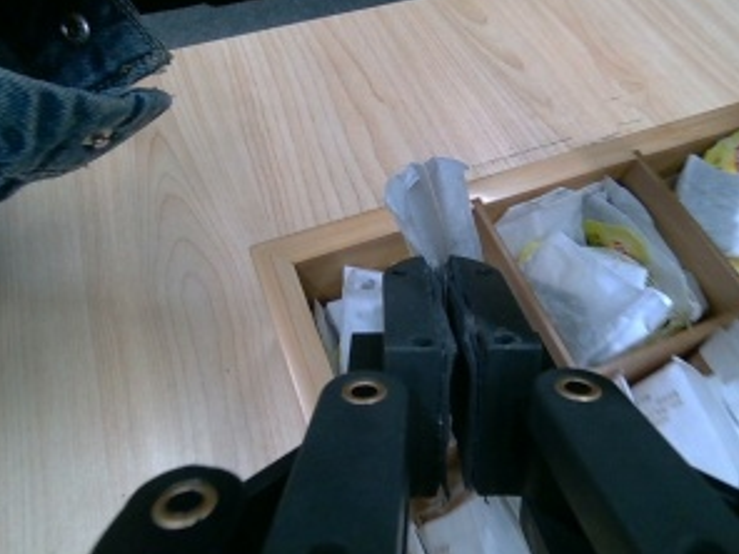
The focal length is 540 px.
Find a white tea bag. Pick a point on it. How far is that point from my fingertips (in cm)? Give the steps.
Where the fingertips would meet: pixel (433, 303), depth ≈ 11.2 cm
White tea bag: pixel (430, 205), depth ≈ 10.5 cm
Forward = object depth − fingertip depth = 10.5 − 11.2 = -0.7 cm
Right of the fingertips ≈ -0.1 cm
Down from the fingertips ≈ -1.9 cm
Distance = √(forward² + right² + down²) = √((-0.7)² + (-0.1)² + (-1.9)²) = 2.0 cm
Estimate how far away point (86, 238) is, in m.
0.264
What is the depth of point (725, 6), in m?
0.380
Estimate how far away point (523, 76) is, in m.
0.334
